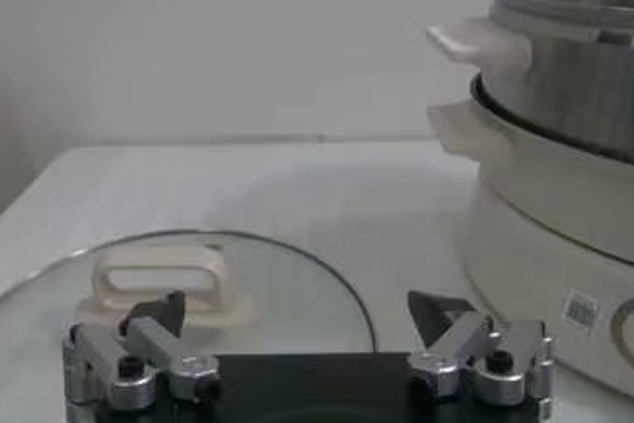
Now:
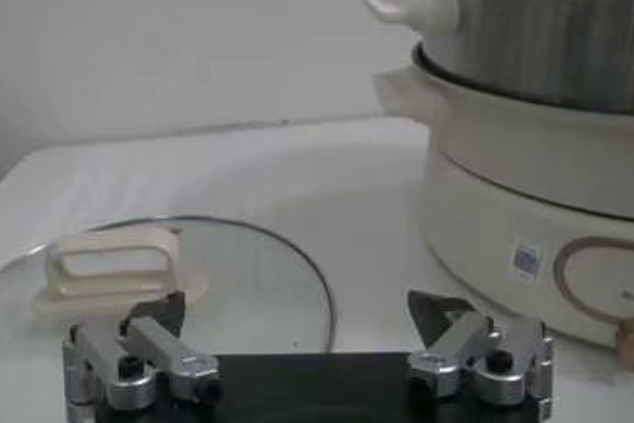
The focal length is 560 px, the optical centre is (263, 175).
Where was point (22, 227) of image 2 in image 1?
[60, 230]
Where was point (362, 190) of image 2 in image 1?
[401, 217]
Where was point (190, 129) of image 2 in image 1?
[226, 139]
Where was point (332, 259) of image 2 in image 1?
[371, 288]
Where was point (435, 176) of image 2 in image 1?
[484, 211]
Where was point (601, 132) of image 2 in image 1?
out of view
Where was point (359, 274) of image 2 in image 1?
[399, 307]
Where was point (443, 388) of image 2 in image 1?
on the gripper
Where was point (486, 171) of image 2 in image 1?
[544, 218]
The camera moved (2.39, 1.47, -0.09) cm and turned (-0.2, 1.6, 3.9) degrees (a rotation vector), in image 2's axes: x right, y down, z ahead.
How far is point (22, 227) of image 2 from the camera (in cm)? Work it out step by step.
Same point in image 1: (60, 230)
Lens distortion: small
Corrected for the turn = (60, 230) rotated by (0.2, -1.6, -3.9) degrees = (46, 243)
Parallax in x = 46 - 22 = 24 px
Pixels from centre = 46 - 263 = -217 px
Depth = (focal length * move right - pixels from centre * move ahead) / parallax = (560 * 2.39 - (-217) * (-0.09)) / 24 = (1338.4 - 19.53) / 24 = 1318.87 / 24 = 55.0 cm
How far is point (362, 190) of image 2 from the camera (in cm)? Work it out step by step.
Same point in image 1: (401, 217)
Lens distortion: small
Corrected for the turn = (401, 217) rotated by (0.2, -1.6, -3.9) degrees = (387, 206)
Parallax in x = 387 - 362 = 25 px
Pixels from centre = 387 - 263 = 124 px
Depth = (focal length * move right - pixels from centre * move ahead) / parallax = (560 * 2.39 - 124 * (-0.09)) / 25 = (1338.4 - (-11.16)) / 25 = 1349.56 / 25 = 54.0 cm
